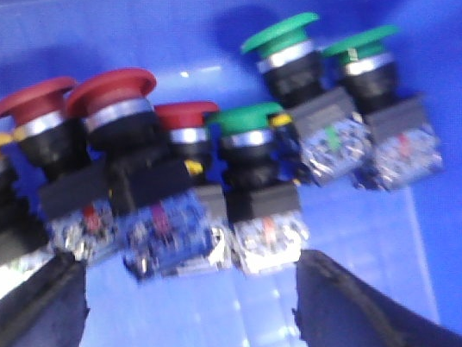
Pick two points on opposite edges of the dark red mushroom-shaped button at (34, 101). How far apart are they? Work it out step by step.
Real size ≈ 1.2 cm
Opposite edges: (29, 86), (39, 115)
Size in the image = √((39 - 29)² + (115 - 86)²) = 31 px
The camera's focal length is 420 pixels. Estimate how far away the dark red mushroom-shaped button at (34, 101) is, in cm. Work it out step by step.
Depth = focal length · real size / size in the image = 420 · 1.2 / 31 = 16.3 cm
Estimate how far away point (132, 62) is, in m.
0.215
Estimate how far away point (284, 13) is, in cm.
23.3
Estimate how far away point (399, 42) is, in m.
0.228
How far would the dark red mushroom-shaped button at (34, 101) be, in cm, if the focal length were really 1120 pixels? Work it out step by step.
Depth = focal length · real size / size in the image = 1120 · 1.2 / 31 = 43.4 cm
